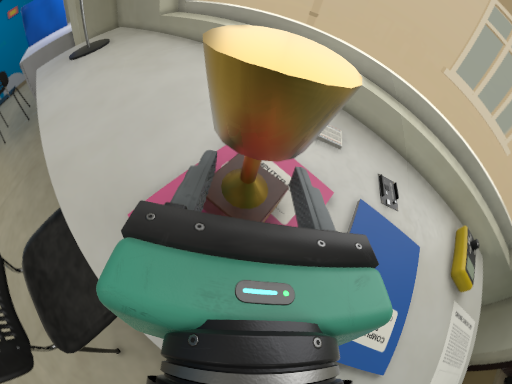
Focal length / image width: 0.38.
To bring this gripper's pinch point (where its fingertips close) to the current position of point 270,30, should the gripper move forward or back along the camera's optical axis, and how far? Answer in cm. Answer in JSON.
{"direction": "back", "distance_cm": 6.6}

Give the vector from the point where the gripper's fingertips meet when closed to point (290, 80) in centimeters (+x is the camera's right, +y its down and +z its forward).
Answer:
(1.3, -2.0, -10.2)

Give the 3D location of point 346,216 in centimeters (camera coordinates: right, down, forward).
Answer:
(14.1, 3.8, 27.7)

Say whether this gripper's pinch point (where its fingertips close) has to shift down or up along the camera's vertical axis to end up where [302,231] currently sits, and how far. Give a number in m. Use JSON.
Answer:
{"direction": "down", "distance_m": 0.037}

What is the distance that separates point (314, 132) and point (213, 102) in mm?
57

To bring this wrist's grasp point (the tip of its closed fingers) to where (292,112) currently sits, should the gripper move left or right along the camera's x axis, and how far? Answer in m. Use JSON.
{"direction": "right", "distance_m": 0.017}

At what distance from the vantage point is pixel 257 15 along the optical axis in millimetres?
454

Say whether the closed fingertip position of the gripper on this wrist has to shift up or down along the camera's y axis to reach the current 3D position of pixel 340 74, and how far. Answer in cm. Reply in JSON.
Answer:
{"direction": "up", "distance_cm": 3.6}

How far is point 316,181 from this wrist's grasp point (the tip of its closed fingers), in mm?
155

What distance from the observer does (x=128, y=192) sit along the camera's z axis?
22.7cm

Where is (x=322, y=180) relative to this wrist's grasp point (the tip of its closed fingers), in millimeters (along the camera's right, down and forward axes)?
(109, 1, 139)

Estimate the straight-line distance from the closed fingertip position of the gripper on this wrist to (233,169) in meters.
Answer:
0.061

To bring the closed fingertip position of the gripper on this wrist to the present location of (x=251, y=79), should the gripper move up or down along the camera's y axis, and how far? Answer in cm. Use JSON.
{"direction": "up", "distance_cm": 2.3}

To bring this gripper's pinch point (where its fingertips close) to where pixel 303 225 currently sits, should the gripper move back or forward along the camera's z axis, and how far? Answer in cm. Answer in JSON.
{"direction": "back", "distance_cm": 4.4}

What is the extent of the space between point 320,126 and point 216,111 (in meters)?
0.056

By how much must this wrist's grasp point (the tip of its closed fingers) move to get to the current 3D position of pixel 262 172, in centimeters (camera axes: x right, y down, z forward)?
(0.9, -0.3, 6.1)

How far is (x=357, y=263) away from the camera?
7.1cm

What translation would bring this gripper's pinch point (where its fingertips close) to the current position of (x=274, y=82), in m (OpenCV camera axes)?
(0.008, -0.020, -0.100)

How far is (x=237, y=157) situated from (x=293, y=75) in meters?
0.172

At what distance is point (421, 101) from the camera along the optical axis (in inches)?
13.81
